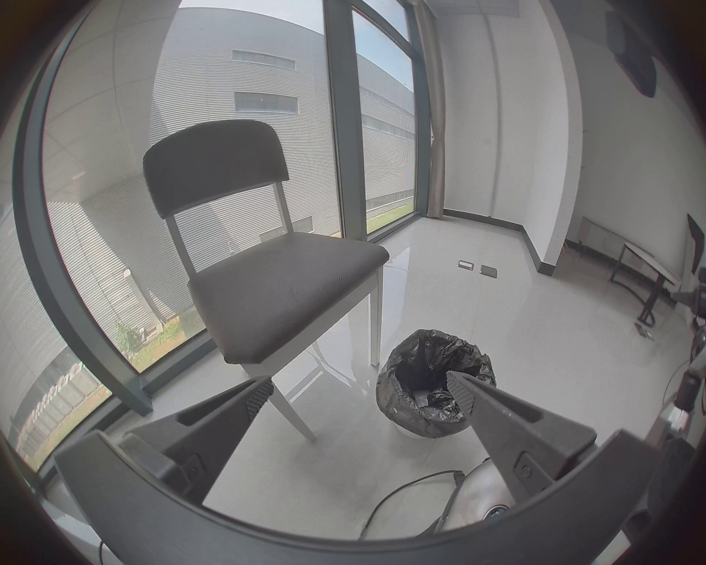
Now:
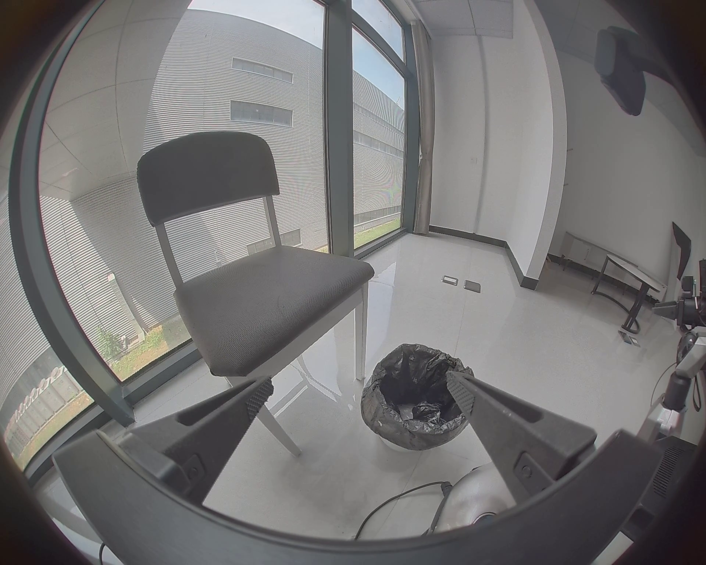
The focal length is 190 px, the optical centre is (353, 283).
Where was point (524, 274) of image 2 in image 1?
[541, 259]
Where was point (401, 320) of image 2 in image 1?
[416, 305]
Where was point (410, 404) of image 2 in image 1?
[426, 390]
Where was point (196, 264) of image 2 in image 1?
[208, 254]
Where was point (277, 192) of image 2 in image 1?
[286, 179]
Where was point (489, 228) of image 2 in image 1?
[505, 211]
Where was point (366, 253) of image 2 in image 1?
[379, 238]
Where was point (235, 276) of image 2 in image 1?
[247, 264]
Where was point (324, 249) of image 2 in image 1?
[337, 235]
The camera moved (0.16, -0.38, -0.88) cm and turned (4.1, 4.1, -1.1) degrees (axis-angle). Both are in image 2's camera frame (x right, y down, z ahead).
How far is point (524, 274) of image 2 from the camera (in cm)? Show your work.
Match in image 1: (541, 259)
Lens distortion: too large to triangulate
Estimated depth ≈ 120.6 cm
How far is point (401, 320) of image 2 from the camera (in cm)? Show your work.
Match in image 1: (416, 305)
Lens distortion: small
Without the rotation = (416, 305) rotated by (-4.1, -4.1, 1.1) degrees = (401, 319)
Shift in y = 319 - 320 = -1 px, too small to triangulate
Estimated depth ≈ 94.7 cm
